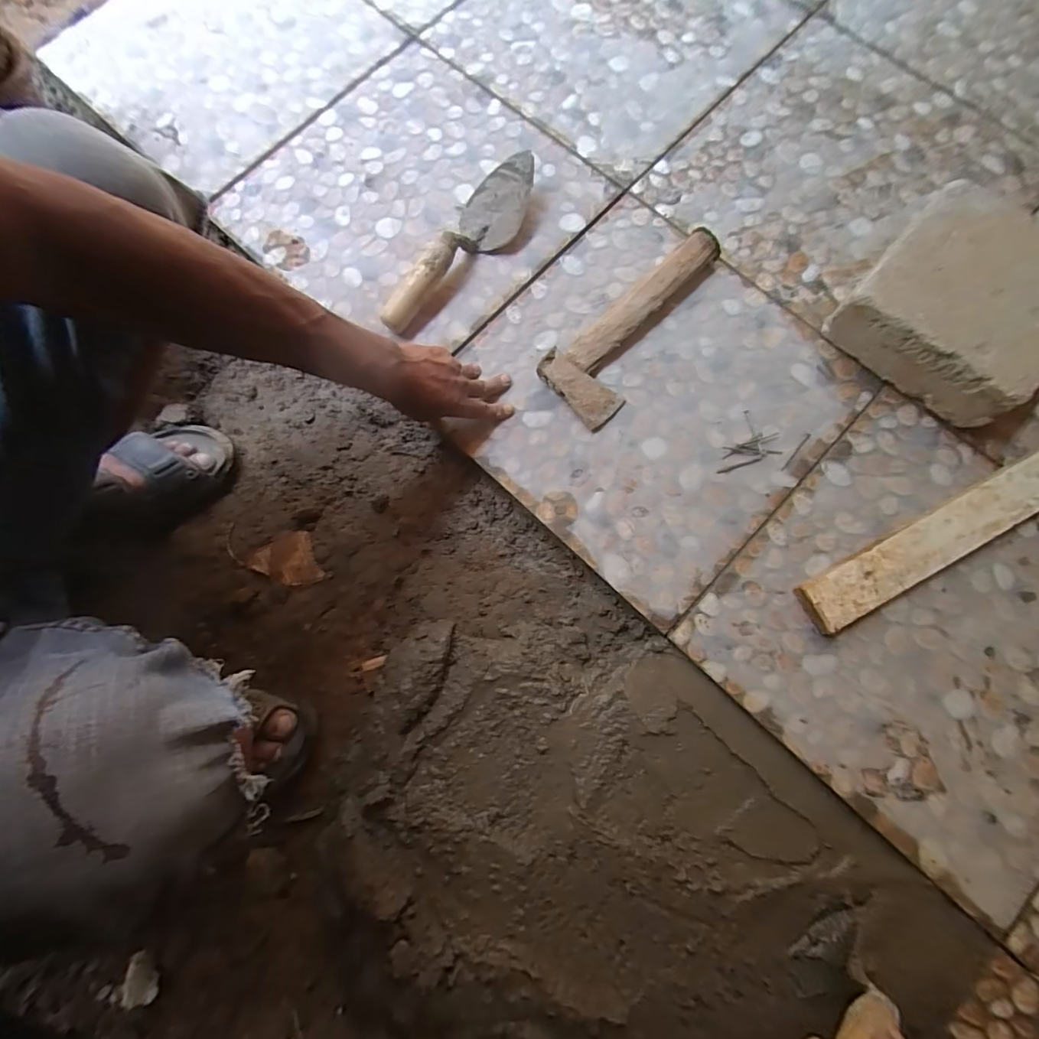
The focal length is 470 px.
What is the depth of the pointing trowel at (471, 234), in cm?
58.7
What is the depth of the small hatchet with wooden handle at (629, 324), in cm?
56.4
